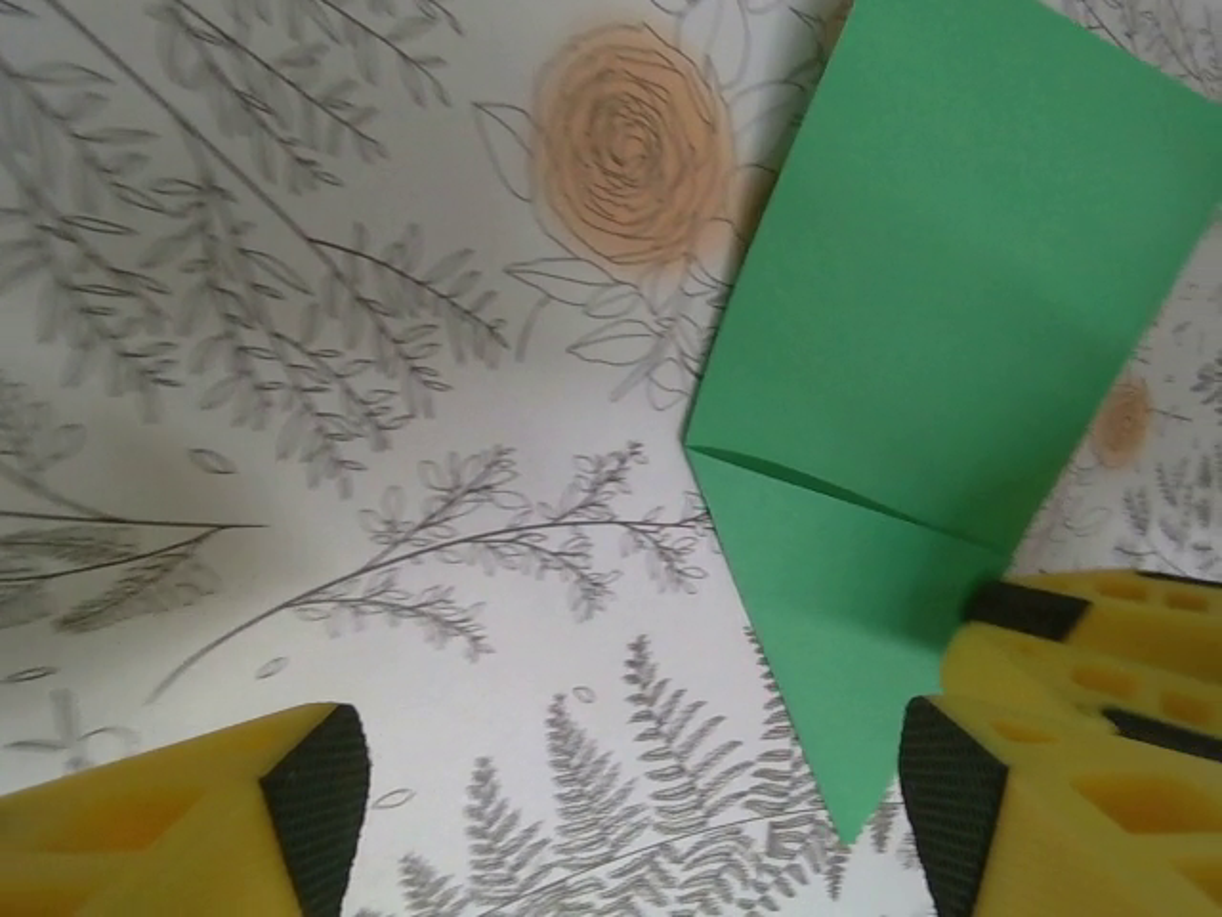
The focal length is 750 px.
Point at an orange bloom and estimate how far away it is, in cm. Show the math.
Location: (632, 144)
Endpoints: (547, 65), (713, 231)
Apparent size = √((713 - 547)² + (231 - 65)²) = 235 px
Real size ≈ 4.1 cm
Depth = focal length × real size / apparent size = 750 × 4.1 / 235 = 13.1 cm
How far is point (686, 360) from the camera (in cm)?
14.3
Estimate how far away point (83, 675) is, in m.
0.103
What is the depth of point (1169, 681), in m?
0.133
